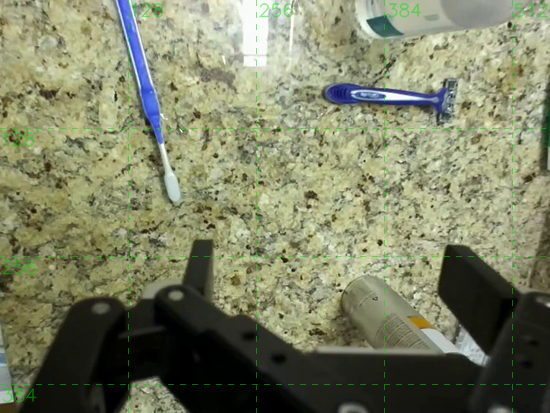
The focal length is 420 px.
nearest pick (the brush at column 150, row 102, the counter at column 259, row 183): brush
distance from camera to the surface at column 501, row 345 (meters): 0.09
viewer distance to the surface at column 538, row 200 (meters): 0.49
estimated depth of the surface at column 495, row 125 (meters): 0.44
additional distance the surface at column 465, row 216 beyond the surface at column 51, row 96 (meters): 0.15
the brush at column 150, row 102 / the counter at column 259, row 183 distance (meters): 0.12
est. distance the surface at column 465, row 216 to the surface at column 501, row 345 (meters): 0.41
